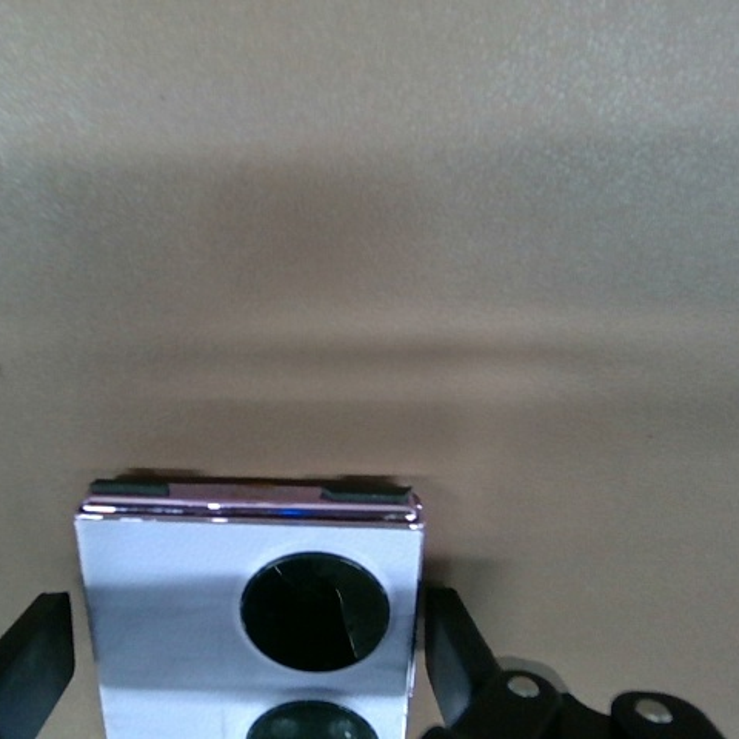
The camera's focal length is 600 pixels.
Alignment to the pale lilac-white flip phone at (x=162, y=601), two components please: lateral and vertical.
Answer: 17mm left, 16mm up.
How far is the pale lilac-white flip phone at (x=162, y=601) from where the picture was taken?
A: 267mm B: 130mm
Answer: B
